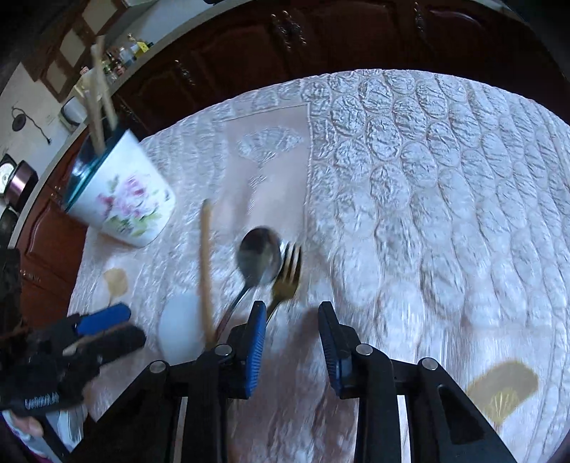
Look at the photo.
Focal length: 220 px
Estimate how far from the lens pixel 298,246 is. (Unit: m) 0.151 meters
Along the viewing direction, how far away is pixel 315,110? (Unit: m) 0.171 meters
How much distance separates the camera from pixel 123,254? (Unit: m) 0.235 meters
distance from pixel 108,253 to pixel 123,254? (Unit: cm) 5.1 centimeters
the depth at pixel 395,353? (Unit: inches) 3.9 inches
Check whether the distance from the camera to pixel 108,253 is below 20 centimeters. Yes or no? no
